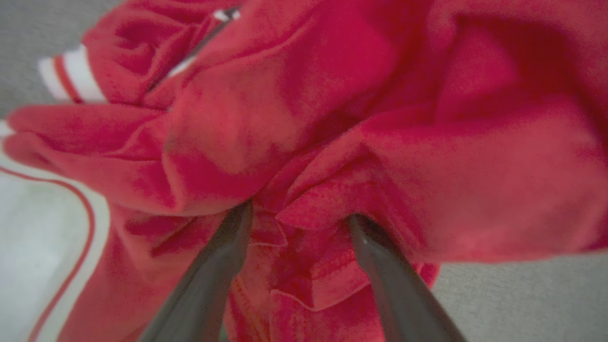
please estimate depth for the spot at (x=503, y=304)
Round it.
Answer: 15 centimeters.
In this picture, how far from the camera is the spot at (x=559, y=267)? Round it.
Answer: 16 centimeters.
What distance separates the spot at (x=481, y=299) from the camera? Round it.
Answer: 15 centimeters.
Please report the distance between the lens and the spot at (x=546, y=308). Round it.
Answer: 16 centimeters.
